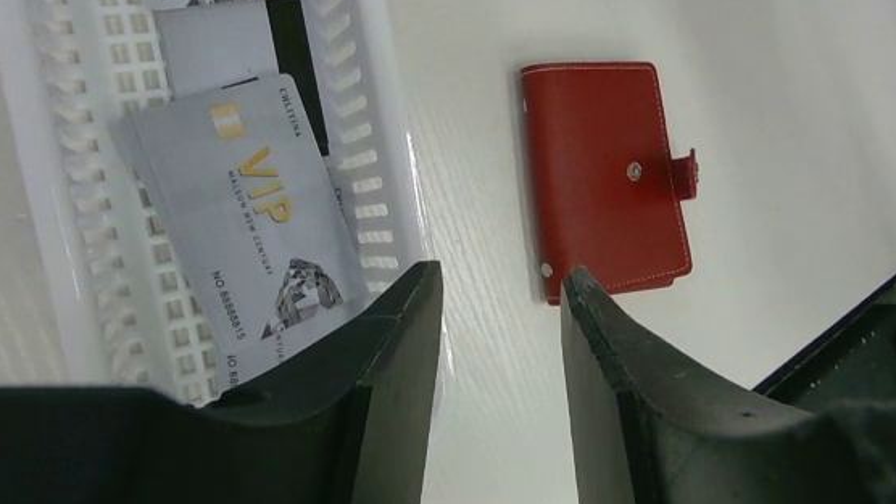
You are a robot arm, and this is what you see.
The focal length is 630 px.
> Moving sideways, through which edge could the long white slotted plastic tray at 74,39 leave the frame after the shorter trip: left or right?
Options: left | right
left
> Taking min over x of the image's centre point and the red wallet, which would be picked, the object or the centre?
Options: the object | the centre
the centre
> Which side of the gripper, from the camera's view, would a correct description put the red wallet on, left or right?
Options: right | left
right
